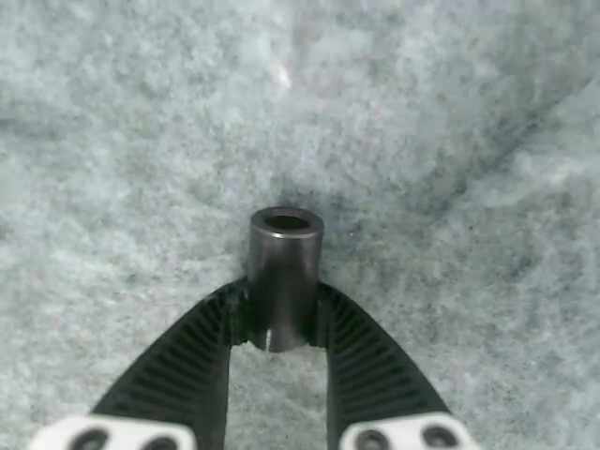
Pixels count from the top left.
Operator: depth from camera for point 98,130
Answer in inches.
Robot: 4.3 in
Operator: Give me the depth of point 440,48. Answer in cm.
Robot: 10.8 cm
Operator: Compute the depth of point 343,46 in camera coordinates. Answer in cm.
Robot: 10.7 cm
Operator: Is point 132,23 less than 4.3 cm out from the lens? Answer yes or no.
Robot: no
